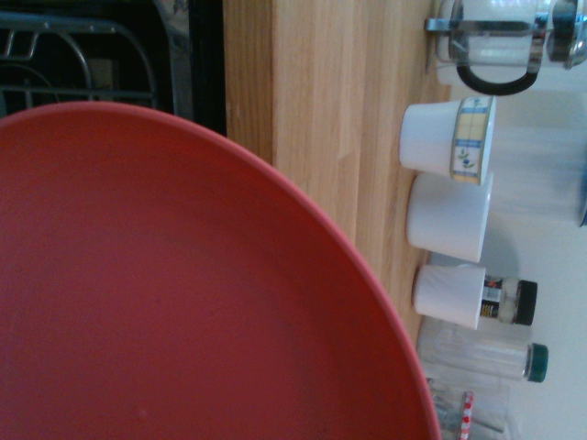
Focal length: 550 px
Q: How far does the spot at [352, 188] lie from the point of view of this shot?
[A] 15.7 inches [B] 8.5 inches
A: [A]
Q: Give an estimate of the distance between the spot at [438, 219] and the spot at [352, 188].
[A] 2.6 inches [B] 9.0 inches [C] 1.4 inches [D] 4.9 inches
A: [B]
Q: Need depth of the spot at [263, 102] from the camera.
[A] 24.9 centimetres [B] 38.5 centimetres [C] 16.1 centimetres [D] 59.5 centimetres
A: [A]
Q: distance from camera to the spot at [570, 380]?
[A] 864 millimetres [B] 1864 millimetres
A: [A]
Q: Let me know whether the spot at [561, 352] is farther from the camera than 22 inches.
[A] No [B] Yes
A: [B]
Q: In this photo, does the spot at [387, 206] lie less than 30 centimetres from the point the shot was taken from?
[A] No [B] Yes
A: [A]
